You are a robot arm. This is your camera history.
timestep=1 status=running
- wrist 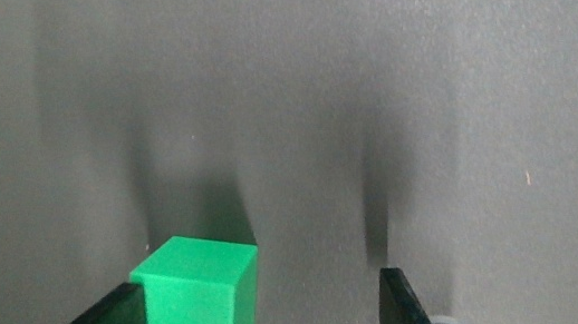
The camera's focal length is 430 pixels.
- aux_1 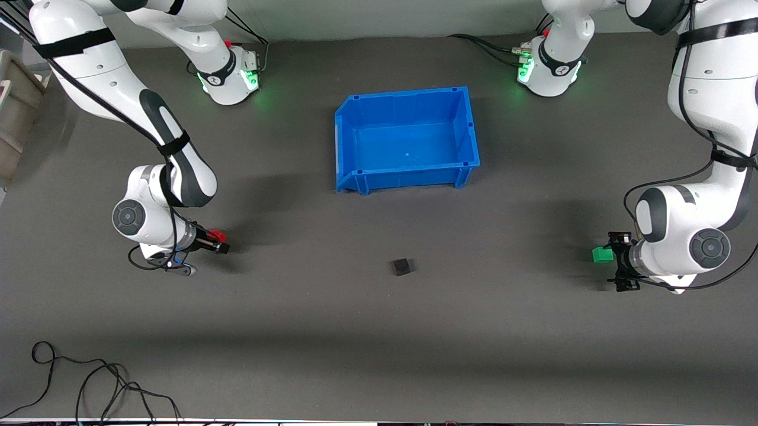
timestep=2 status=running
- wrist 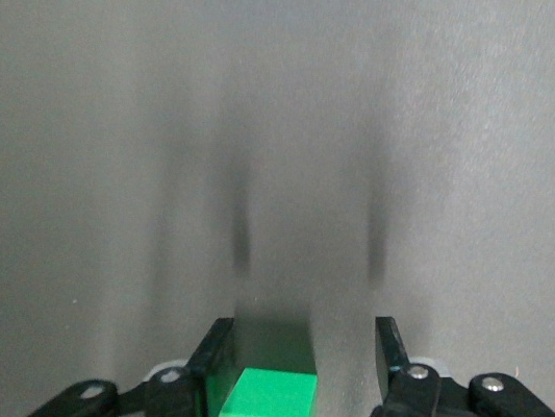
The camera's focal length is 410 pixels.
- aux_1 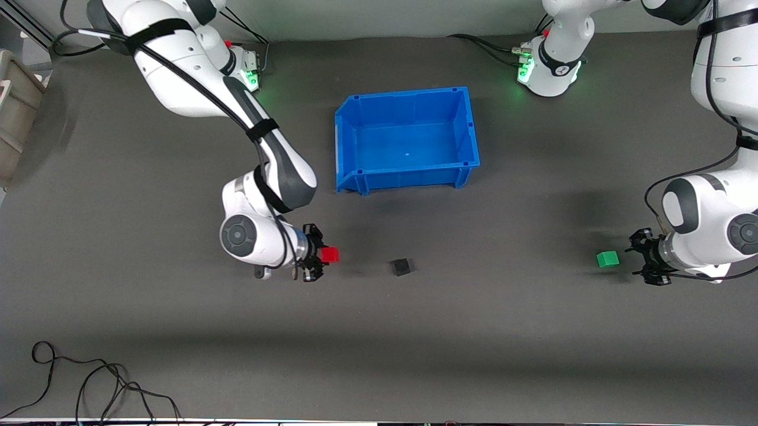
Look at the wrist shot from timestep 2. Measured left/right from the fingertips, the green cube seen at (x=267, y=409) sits 1.5 cm left.
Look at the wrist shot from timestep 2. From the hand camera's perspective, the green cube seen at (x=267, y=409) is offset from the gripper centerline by 1.9 cm down.
